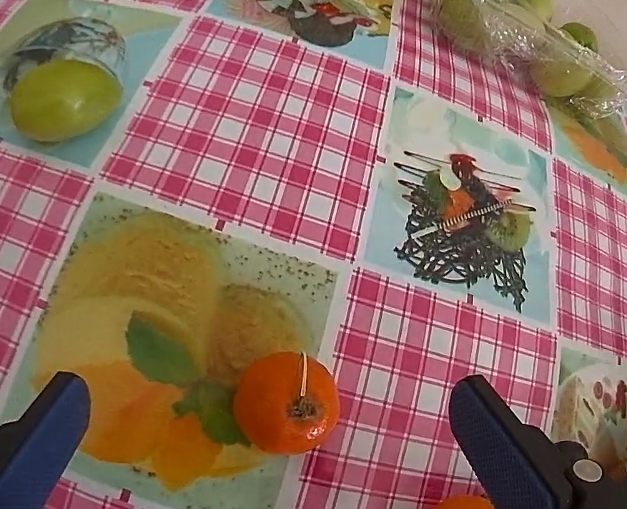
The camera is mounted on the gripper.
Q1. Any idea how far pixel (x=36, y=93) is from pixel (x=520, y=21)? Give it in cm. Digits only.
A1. 27.1

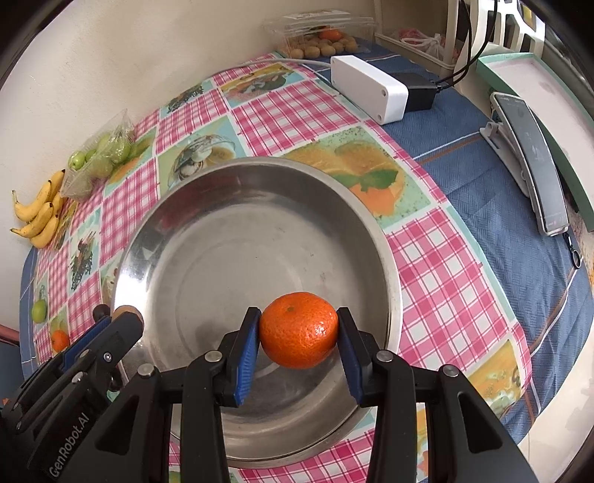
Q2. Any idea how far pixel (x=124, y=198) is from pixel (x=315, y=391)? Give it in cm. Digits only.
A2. 32.1

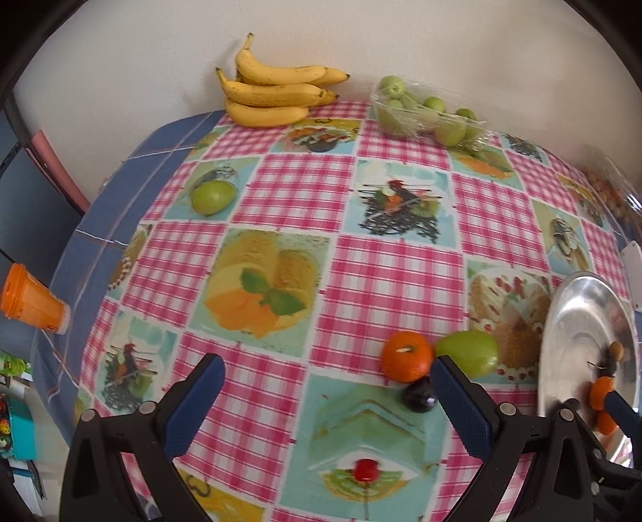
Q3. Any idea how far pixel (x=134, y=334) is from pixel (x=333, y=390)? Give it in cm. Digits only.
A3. 21.3

